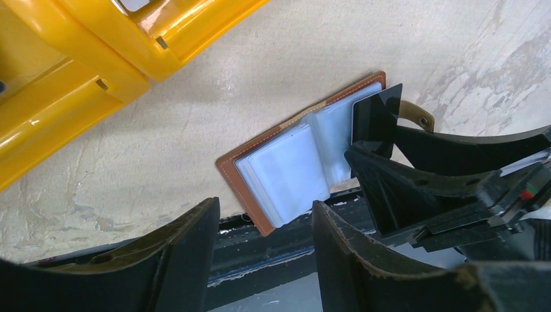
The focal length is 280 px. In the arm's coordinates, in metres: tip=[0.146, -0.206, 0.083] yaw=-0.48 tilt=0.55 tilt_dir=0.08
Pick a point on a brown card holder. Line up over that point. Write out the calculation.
Brown card holder: at (226, 167)
Where the gripper would land: (220, 141)
Offset right in the image: about 0.002 m
Offset up in the image: about -0.021 m
Image right, in the arm's axes = (cos(yaw), sin(yaw)) = (cos(-0.48), sin(-0.48)) = (0.887, -0.462)
Image up, in the arm's axes = (-sin(yaw), cos(yaw)) = (0.462, 0.887)
Move = offset right * image right + offset up * image up = 0.002 * (0.887, -0.462) + (-0.021) * (0.462, 0.887) = (-0.008, -0.020) m
New position = tip + move = (0.146, -0.206) + (-0.008, -0.020) = (0.138, -0.226) m
Distance to move = sqrt((-0.008)^2 + (-0.020)^2) = 0.022 m
Already lined up (within 0.02 m)? 0.022 >= 0.02, so no
